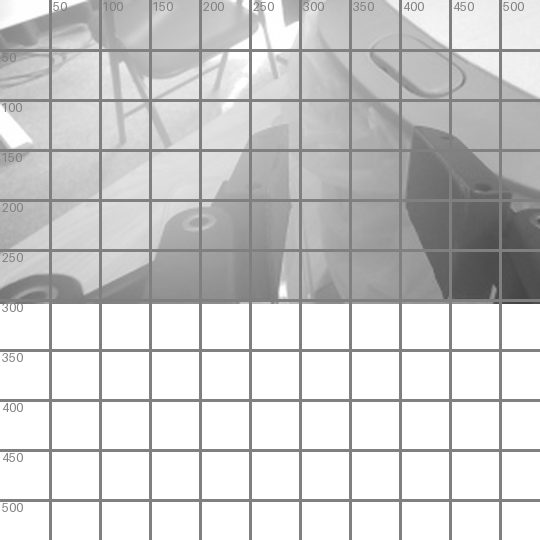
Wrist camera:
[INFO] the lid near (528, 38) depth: 0.15 metres.
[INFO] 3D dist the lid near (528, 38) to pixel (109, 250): 0.38 metres.
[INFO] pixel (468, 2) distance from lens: 0.17 metres.
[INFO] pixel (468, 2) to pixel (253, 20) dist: 0.97 metres.
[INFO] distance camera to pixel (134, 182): 0.46 metres.
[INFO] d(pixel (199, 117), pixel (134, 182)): 1.00 metres.
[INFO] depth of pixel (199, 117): 1.44 metres.
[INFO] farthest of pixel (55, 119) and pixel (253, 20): Pixel (55, 119).
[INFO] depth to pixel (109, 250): 0.40 metres.
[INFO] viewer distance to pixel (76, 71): 1.74 metres.
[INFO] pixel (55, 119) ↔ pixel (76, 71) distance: 0.32 metres.
